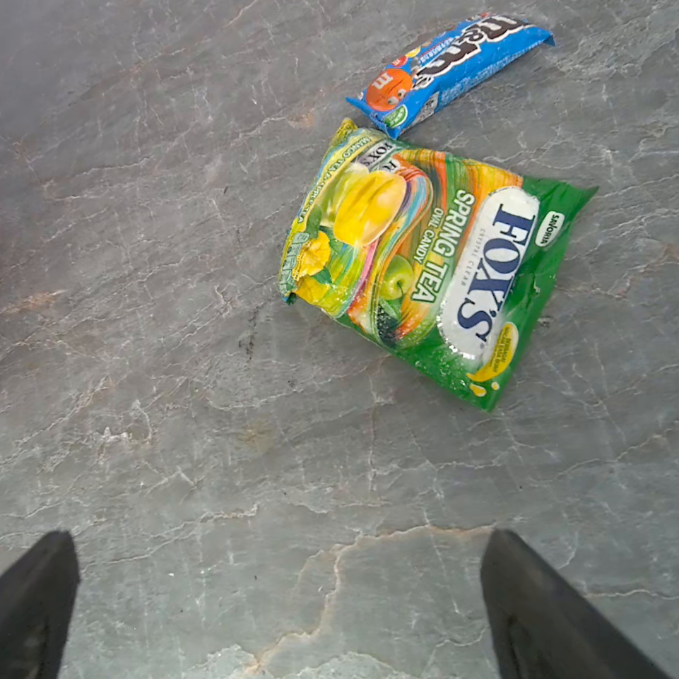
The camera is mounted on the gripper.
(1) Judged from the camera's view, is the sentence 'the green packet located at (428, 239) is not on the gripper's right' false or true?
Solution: false
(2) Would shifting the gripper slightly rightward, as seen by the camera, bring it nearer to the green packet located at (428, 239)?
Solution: yes
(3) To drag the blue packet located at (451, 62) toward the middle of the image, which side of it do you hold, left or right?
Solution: left
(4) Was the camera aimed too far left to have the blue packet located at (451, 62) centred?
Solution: yes
